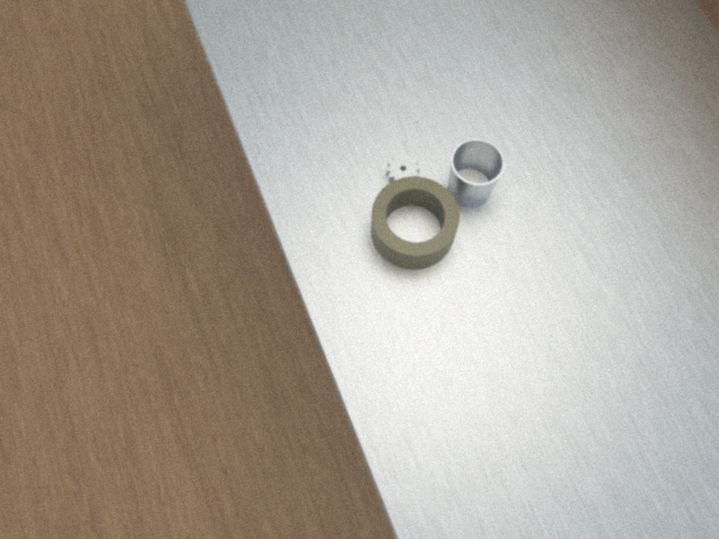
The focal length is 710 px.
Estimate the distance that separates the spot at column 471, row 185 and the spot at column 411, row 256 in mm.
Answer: Roughly 119 mm
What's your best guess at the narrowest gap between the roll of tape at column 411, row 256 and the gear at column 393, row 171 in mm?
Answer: Roughly 8 mm
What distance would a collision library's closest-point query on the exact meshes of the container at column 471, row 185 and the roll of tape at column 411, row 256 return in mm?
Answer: Roughly 13 mm
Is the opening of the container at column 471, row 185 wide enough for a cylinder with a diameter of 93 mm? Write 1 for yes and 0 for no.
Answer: 0
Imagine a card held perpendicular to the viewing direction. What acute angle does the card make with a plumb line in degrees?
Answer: Roughly 68 deg
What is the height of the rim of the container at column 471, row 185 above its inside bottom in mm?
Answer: Roughly 68 mm
